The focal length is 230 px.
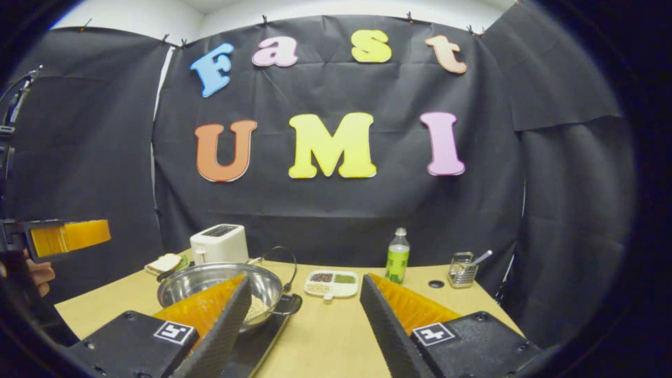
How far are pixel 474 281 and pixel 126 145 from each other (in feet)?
5.479

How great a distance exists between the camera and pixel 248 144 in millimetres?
930

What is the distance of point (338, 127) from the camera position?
0.937 m

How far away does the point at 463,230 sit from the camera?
90.7 cm

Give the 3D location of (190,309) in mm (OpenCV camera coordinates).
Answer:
(-70, 69, 77)

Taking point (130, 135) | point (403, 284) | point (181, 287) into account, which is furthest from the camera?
point (130, 135)

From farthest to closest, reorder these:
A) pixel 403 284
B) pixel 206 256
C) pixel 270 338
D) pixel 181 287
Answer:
1. pixel 403 284
2. pixel 206 256
3. pixel 181 287
4. pixel 270 338

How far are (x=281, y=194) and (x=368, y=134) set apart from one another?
1.585ft

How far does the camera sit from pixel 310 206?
929 millimetres

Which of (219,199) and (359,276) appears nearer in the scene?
(359,276)

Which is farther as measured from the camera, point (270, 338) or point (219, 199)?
point (219, 199)

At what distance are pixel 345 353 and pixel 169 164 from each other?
1200 millimetres

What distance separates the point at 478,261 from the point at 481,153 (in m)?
0.640

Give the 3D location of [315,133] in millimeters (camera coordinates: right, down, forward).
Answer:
(-85, -275, 936)

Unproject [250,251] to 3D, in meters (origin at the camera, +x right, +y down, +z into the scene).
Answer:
(-0.384, 0.327, 0.925)

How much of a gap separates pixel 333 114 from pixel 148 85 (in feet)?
3.709

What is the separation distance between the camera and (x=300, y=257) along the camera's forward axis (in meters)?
0.921

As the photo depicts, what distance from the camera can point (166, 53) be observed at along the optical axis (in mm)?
860

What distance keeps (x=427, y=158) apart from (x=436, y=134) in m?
0.141

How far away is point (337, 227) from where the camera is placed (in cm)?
91.7

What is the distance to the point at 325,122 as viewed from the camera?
93.5 cm

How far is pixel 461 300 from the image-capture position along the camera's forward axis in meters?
0.479

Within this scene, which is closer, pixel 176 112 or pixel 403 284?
pixel 403 284
